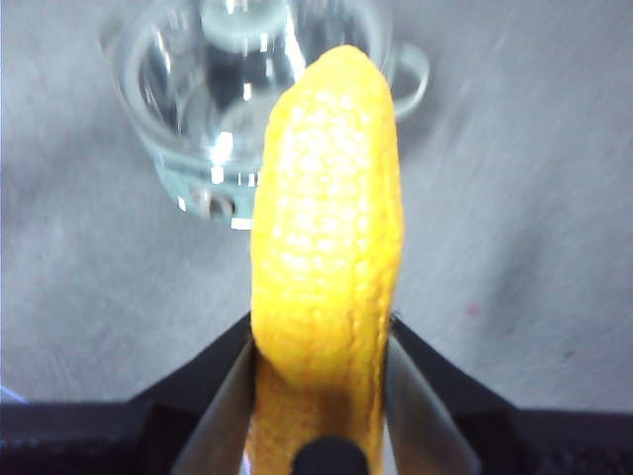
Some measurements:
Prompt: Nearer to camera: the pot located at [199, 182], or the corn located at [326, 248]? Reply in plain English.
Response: Between the pot located at [199, 182] and the corn located at [326, 248], the lens is nearest to the corn.

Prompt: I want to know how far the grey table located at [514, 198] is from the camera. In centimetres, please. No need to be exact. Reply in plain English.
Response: The grey table located at [514, 198] appears at a camera distance of 47 centimetres.

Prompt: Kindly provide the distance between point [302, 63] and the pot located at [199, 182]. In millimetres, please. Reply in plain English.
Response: The distance of point [302, 63] from the pot located at [199, 182] is about 200 millimetres.

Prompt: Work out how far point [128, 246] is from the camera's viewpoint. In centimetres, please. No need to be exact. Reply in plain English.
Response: The distance between the lens and point [128, 246] is 47 centimetres.

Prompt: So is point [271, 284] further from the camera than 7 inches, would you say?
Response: nope

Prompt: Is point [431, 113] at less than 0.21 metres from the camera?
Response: nope

